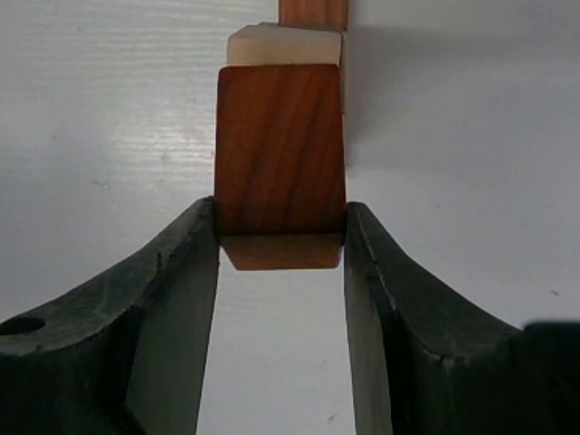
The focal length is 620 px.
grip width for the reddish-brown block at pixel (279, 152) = 3 cm
